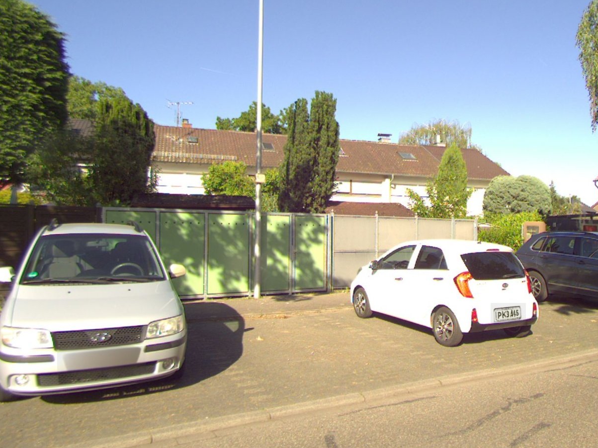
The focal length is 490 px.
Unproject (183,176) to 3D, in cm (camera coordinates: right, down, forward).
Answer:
(-679, -273, 2986)

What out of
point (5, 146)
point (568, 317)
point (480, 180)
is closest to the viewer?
point (568, 317)

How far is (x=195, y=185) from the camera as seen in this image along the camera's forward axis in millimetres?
30078

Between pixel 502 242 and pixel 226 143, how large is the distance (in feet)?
71.9

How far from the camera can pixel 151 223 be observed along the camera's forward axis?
409 inches

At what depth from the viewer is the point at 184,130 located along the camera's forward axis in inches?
1342

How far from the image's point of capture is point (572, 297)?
10090mm

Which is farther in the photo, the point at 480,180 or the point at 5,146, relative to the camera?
the point at 480,180

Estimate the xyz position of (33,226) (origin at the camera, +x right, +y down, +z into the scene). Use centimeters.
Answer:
(-484, 4, 953)

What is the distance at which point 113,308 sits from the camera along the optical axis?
198 inches

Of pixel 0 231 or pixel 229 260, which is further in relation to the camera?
pixel 229 260

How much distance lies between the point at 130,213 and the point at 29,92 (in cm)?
668

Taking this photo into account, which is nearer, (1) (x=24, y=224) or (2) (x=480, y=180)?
(1) (x=24, y=224)

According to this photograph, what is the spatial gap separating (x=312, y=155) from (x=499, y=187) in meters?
17.0

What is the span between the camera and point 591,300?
9660mm

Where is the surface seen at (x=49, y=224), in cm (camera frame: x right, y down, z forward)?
(-461, 1, 968)

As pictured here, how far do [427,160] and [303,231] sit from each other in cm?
2622

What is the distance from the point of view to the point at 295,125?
13.2m

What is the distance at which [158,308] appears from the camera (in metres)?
5.28

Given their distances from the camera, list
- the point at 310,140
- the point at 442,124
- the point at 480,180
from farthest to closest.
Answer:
the point at 442,124
the point at 480,180
the point at 310,140

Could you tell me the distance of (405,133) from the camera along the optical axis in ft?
150

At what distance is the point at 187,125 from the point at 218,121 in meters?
24.8

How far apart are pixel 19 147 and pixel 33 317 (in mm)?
11839
